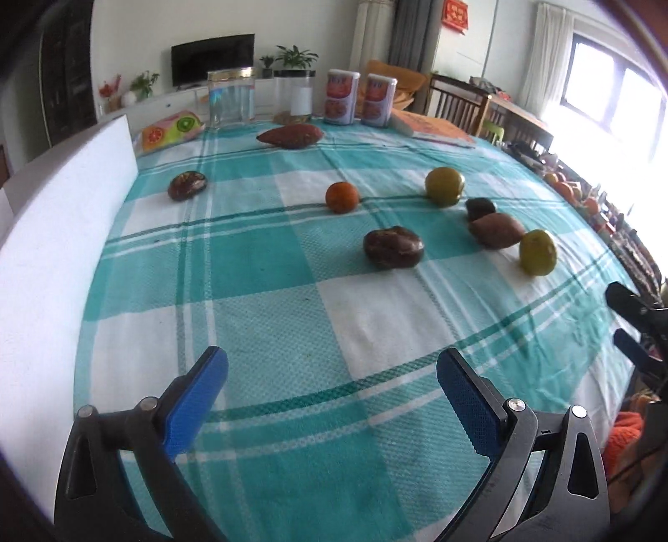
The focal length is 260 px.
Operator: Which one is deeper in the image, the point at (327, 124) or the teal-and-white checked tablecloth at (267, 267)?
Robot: Probably the point at (327, 124).
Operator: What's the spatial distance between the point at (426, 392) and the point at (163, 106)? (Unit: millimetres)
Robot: About 2927 millimetres, straight-line.
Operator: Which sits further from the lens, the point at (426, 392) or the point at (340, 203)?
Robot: The more distant is the point at (340, 203).
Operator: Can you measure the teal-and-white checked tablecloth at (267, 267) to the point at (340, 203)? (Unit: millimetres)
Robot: Looks like 96 millimetres.
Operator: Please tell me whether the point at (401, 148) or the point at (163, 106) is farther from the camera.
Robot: It would be the point at (163, 106).
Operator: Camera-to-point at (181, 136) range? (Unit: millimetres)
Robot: Looks like 348 millimetres.
